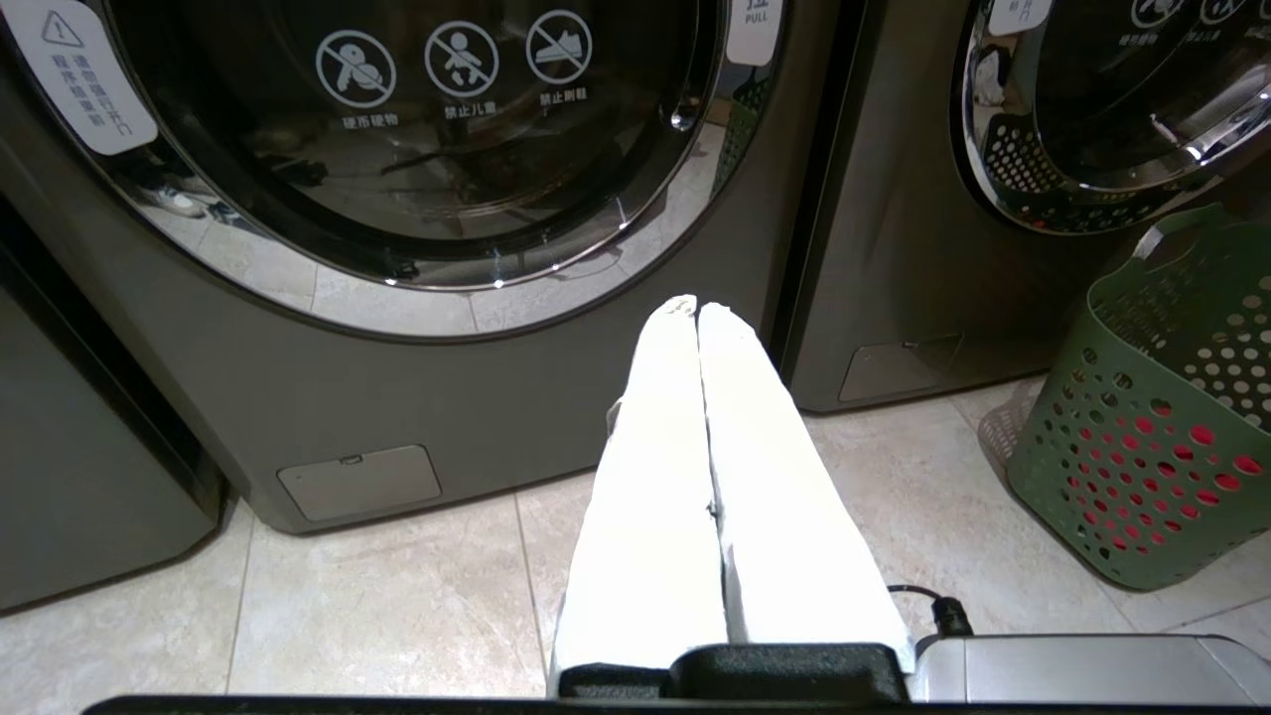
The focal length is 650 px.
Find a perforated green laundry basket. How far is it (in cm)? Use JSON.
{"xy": [1140, 460], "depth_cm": 66.9}
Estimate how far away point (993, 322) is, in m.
0.884
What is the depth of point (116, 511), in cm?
70.9
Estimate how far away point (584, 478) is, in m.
0.898
